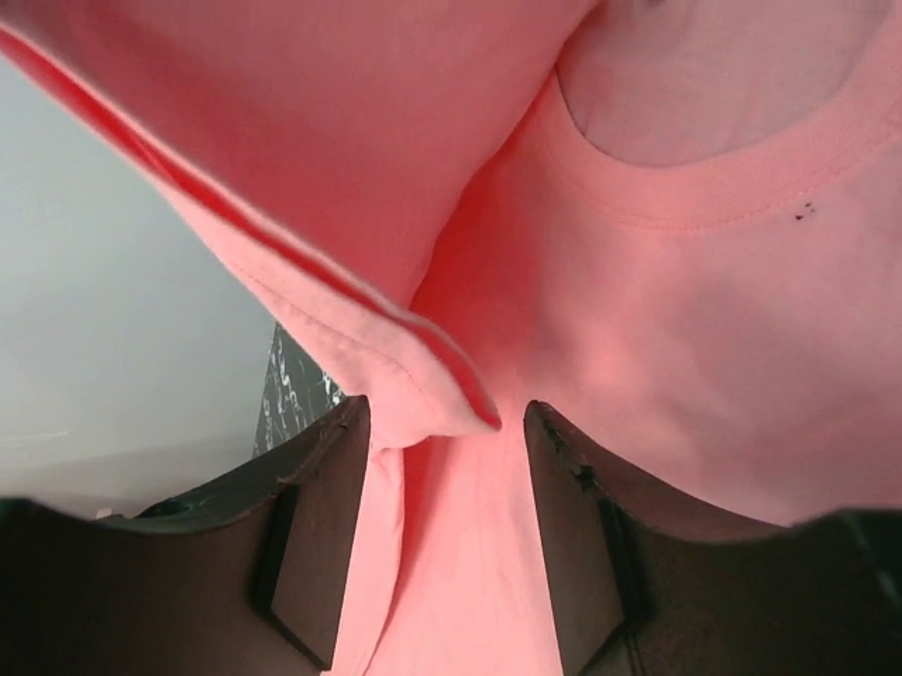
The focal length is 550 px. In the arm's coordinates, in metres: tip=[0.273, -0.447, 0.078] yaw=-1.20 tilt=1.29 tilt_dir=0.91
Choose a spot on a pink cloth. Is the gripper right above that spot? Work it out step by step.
Pink cloth: at (646, 238)
Where the gripper would land: (613, 414)
Error right in the image: about 0.017 m
Error up in the image: about 0.055 m
Image right, in the arm's axes = (cos(yaw), sin(yaw)) = (cos(-1.20), sin(-1.20)) = (0.362, -0.932)
Image up, in the arm's axes = (-sin(yaw), cos(yaw)) = (0.932, 0.362)
Move = error right * image right + error up * image up = 0.017 * (0.362, -0.932) + 0.055 * (0.932, 0.362) = (0.057, 0.004) m
Goal = tip + move = (0.273, -0.447) + (0.057, 0.004) = (0.330, -0.443) m
Distance to move = sqrt(0.057^2 + 0.004^2) = 0.057 m
Lined up (within 0.02 m)? 0.057 >= 0.02, so no
